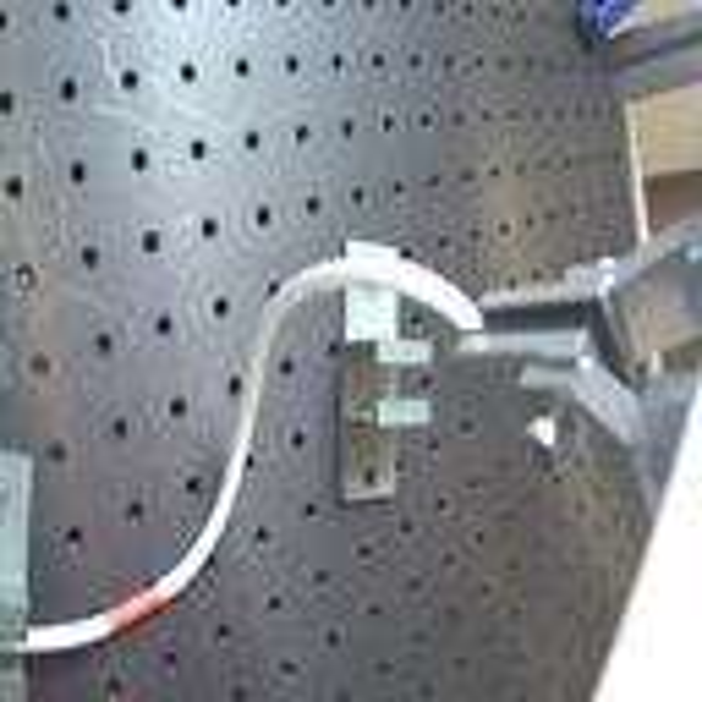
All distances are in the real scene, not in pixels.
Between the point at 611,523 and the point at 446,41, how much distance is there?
11.00 inches

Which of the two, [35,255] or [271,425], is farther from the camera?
[271,425]

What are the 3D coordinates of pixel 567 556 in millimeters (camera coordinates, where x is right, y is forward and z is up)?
(141, 358, -101)

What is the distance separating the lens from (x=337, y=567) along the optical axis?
256mm

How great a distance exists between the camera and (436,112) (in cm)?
28.9

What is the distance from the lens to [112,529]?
0.199 meters

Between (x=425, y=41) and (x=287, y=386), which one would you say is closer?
(x=287, y=386)

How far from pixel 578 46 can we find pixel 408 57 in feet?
0.547

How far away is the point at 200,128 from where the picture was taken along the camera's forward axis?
218 millimetres

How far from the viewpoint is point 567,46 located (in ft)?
1.182

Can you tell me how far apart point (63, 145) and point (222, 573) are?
0.140 metres

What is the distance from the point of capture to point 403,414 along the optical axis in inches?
9.47

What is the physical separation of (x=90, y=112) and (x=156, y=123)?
0.026 m

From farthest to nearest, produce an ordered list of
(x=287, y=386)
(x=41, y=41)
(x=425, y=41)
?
(x=425, y=41), (x=287, y=386), (x=41, y=41)

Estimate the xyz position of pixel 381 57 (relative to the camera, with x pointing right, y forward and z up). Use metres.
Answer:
(0.012, 0.271, 0.111)

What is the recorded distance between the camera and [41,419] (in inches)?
7.26

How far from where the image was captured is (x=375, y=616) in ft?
0.888

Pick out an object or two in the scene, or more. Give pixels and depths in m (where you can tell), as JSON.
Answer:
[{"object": "cable", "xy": [249, 414]}, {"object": "clip", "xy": [375, 386], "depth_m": 0.259}, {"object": "red band", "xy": [134, 606]}]
